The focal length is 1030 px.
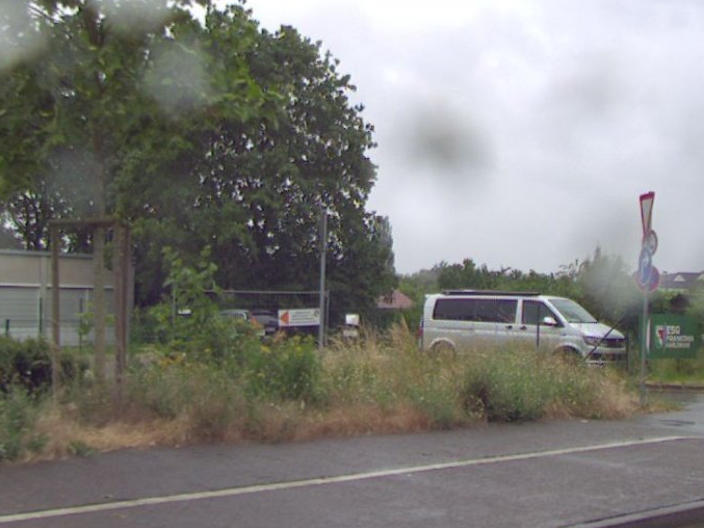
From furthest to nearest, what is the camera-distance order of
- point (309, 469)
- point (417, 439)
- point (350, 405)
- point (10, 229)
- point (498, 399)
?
point (10, 229) → point (498, 399) → point (350, 405) → point (417, 439) → point (309, 469)

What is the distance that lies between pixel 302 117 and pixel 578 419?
4221 centimetres

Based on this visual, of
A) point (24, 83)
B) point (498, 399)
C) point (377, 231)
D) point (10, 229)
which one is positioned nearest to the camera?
point (24, 83)

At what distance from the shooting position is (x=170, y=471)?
802 centimetres

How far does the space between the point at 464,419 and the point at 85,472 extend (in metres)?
5.33

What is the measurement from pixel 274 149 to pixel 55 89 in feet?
116

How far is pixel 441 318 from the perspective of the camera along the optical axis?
1046 inches

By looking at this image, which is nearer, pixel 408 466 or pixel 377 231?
pixel 408 466

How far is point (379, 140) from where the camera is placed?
163 ft

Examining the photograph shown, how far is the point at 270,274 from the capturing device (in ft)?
150

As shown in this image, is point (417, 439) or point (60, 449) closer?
point (60, 449)

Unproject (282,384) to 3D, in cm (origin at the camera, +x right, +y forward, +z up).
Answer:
(-81, 1167, -131)

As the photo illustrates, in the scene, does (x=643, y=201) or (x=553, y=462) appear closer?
(x=553, y=462)

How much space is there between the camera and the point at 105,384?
10.4 m

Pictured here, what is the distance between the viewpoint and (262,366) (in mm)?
11221

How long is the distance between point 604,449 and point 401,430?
6.75ft

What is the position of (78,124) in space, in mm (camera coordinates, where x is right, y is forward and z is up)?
(-2625, 9731, 1290)

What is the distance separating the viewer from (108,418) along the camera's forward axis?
33.0 ft

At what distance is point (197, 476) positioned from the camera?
7884 millimetres

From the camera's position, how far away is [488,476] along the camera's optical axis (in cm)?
866

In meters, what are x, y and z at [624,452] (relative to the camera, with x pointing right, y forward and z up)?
(2.68, 10.45, -1.81)

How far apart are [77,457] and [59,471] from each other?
54cm

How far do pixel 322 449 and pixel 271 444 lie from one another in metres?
0.51
